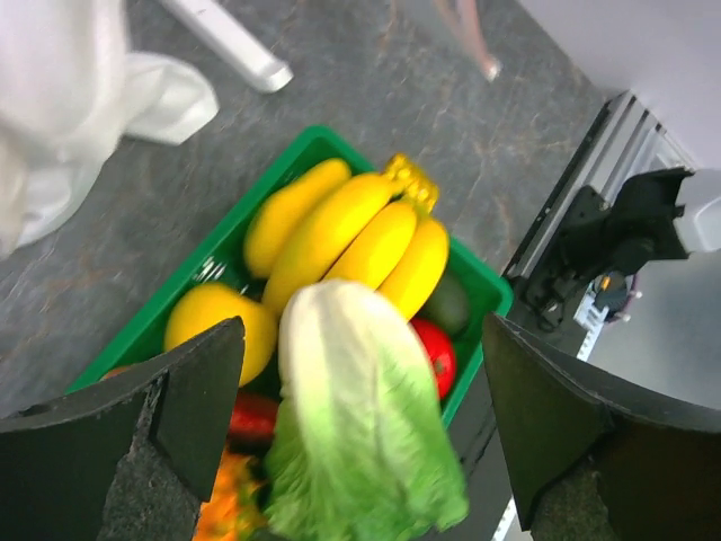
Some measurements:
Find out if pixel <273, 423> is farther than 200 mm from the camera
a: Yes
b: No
a: Yes
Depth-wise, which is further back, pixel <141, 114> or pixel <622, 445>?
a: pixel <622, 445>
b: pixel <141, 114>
b: pixel <141, 114>
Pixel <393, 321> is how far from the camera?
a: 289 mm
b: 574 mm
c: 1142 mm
a: 289 mm
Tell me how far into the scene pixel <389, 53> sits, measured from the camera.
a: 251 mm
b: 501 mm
b: 501 mm
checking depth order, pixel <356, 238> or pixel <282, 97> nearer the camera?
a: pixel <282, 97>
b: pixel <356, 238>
b: pixel <356, 238>
